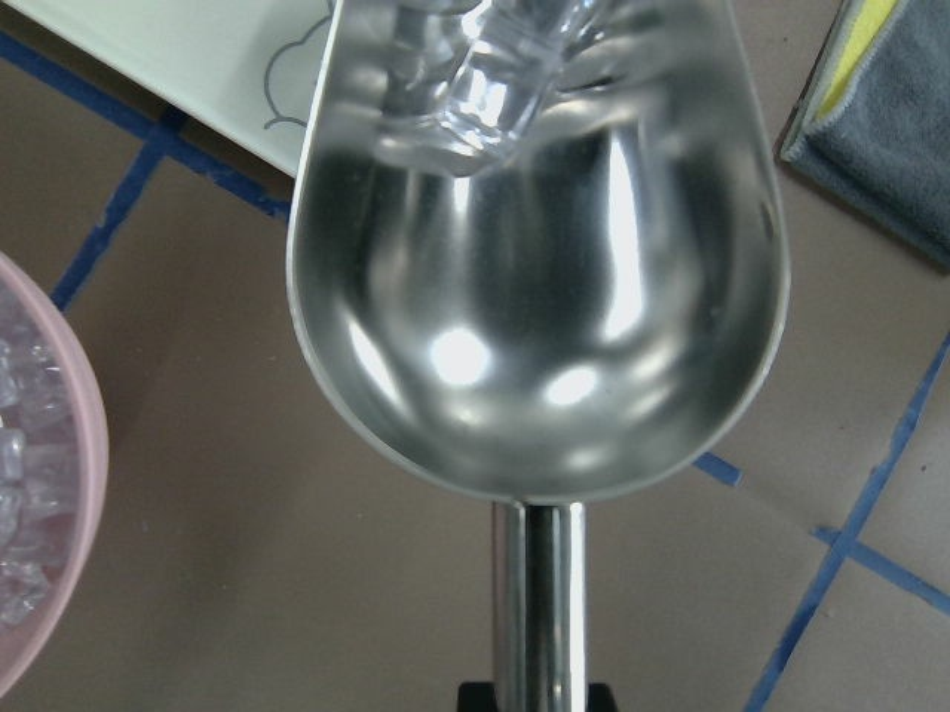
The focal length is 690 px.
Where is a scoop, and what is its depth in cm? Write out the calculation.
Pixel: (542, 327)
Edges: (306, 356), (772, 356)
Apparent size = 772 - 306 = 466 px
Physical size ~ 9.2 cm
Distance from the camera = focal length * physical size / apparent size = 690 * 9.2 / 466 = 13.6 cm
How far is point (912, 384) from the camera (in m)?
0.369
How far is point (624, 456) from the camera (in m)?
0.129
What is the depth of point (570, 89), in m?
0.155
